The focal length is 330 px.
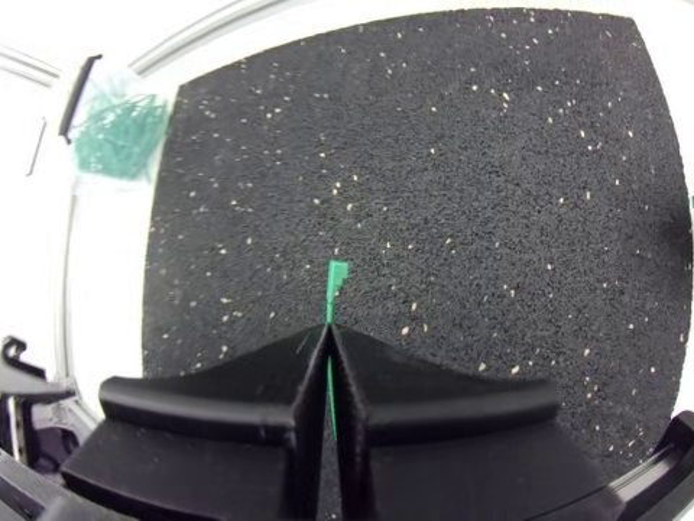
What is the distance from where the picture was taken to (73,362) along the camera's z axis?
0.516m

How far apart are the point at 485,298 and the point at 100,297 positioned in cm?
58.1

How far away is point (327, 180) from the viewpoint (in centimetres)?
28.4

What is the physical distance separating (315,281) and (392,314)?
7.2 centimetres

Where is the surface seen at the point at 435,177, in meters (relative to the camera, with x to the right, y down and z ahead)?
(0.070, -0.065, 0.247)

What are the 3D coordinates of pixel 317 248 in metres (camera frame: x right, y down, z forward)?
(-0.025, -0.011, 0.282)

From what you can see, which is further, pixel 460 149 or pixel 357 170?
pixel 357 170

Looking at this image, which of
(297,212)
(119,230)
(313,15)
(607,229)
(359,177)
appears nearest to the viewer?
(607,229)

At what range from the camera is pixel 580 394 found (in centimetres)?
18.8

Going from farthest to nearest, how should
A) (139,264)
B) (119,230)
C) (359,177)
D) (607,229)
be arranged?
(119,230), (139,264), (359,177), (607,229)

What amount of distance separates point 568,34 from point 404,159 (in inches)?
8.44

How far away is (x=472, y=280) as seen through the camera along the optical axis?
9.08 inches

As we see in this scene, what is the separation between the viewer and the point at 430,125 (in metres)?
0.251

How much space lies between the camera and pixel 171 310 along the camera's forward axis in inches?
13.87

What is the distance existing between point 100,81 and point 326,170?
0.332 m

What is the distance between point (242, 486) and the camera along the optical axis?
33 millimetres

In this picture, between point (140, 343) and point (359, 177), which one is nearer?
point (359, 177)

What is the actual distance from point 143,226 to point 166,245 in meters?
0.086

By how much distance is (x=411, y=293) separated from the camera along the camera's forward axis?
0.812 feet

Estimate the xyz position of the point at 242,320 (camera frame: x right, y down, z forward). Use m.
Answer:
(-0.102, 0.060, 0.308)

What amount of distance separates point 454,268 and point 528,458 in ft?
0.690

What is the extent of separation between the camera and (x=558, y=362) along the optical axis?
198 mm

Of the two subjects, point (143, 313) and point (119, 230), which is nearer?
point (143, 313)
